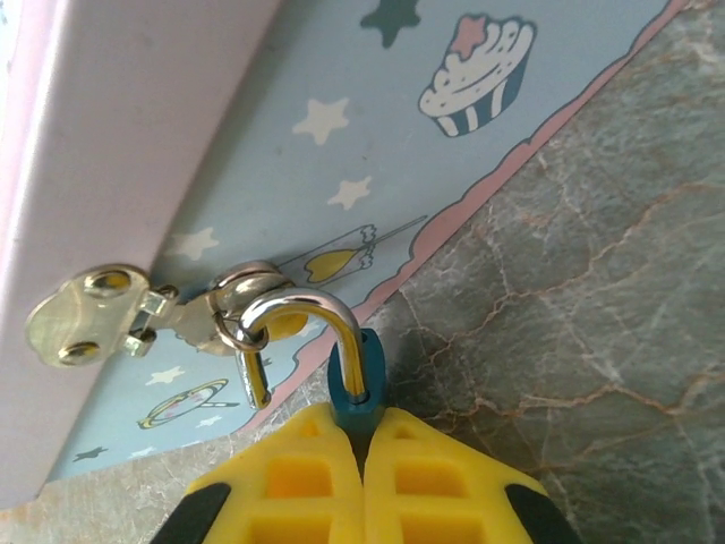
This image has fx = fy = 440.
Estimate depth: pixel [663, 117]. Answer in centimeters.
6.8 centimeters

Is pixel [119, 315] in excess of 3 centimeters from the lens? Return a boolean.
True

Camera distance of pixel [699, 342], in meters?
0.064 meters

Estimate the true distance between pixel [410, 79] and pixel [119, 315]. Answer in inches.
2.2 inches

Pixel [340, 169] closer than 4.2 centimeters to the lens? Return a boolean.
False

